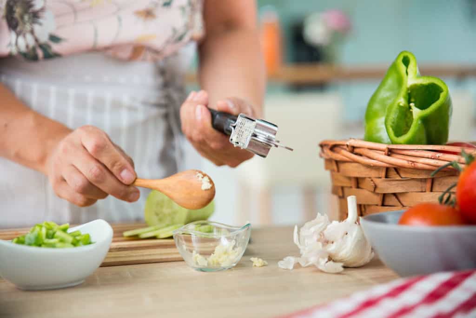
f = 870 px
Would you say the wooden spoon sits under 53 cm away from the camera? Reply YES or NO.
NO
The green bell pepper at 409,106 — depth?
about 92.1 cm
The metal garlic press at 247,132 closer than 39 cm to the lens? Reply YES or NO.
NO
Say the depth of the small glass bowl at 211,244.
about 84.9 cm
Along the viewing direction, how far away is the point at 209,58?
about 129.5 cm
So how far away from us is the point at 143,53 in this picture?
about 117.3 cm
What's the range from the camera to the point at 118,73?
about 116.5 cm
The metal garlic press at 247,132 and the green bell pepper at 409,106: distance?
about 17.8 cm
